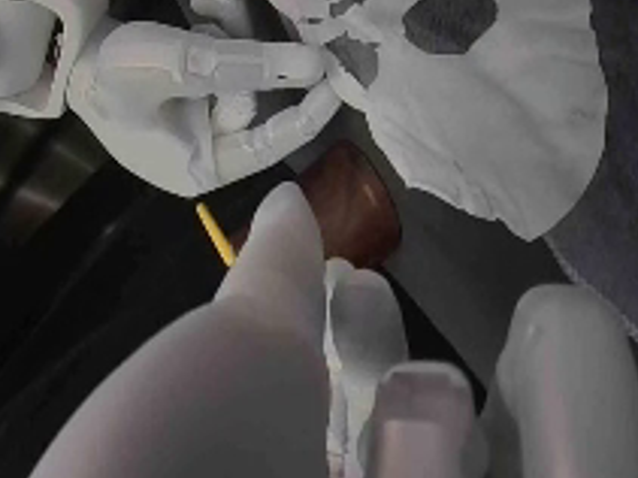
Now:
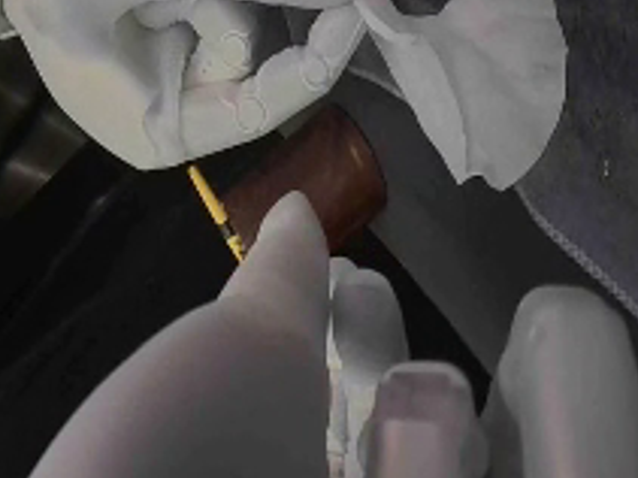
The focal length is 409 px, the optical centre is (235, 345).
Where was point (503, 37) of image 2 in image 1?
[535, 80]
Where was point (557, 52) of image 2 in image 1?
[597, 98]
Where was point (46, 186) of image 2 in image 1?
[56, 214]
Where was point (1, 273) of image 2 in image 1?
[10, 302]
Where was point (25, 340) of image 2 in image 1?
[33, 369]
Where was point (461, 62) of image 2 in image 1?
[487, 104]
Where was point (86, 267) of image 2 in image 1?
[94, 297]
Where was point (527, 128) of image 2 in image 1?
[559, 177]
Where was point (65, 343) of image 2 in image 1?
[73, 373]
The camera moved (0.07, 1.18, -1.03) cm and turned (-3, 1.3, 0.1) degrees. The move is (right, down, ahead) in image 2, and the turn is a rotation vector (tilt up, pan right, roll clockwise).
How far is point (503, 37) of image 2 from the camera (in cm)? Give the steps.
In image 1: (535, 80)
Lens distortion: too large to triangulate
Depth ≈ 10.3 cm
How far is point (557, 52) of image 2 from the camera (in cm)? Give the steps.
In image 1: (597, 98)
Lens distortion: too large to triangulate
Depth ≈ 8.7 cm
